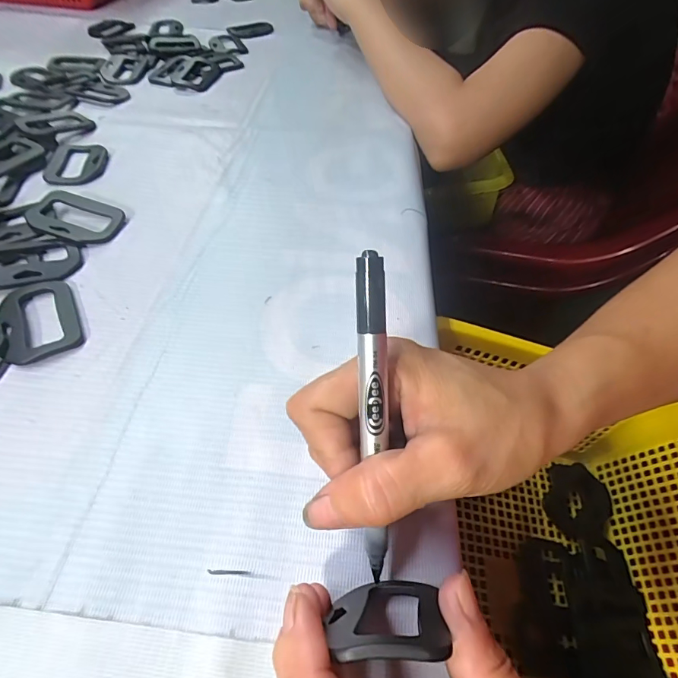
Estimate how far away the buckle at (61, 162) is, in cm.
36.0
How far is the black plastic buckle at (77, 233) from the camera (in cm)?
30.4
